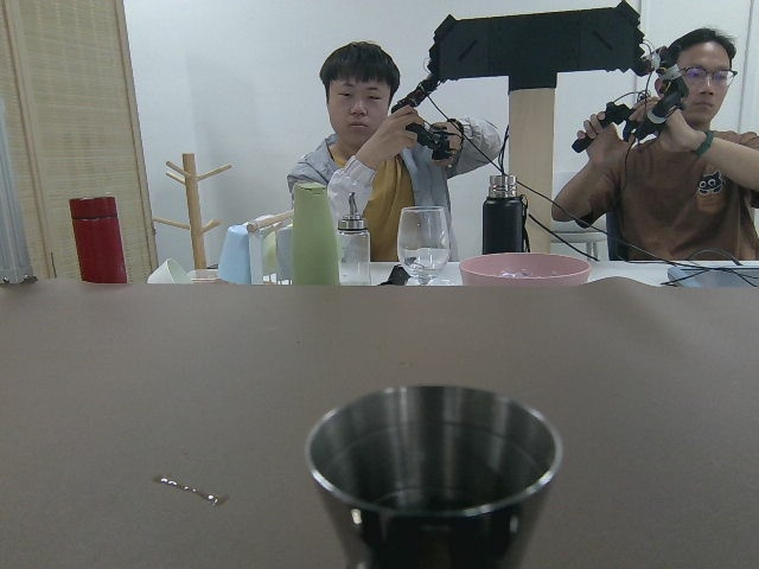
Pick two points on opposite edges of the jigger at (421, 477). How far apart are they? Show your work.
Physical size ≈ 4.2 cm
Opposite edges: (313, 477), (553, 477)
Size in pixels = 553 − 313 = 240 px
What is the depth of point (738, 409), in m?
0.35
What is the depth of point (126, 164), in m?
1.86
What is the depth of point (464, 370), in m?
0.44
